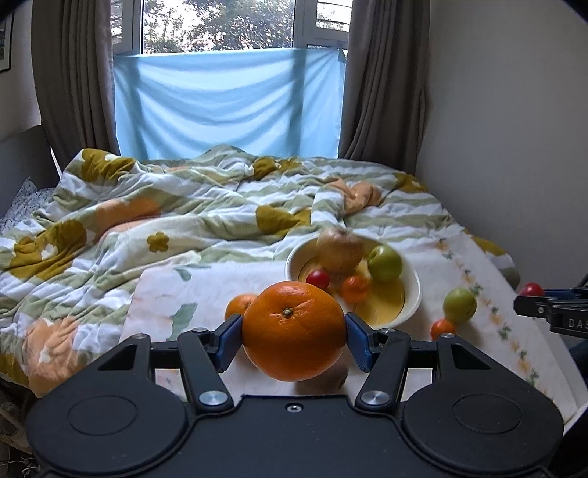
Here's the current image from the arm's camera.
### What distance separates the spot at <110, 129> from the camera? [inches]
42.7

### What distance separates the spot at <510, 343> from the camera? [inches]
12.4

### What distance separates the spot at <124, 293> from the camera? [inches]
23.4

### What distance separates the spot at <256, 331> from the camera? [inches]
5.0

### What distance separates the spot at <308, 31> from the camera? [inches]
43.7

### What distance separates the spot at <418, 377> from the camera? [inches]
11.2

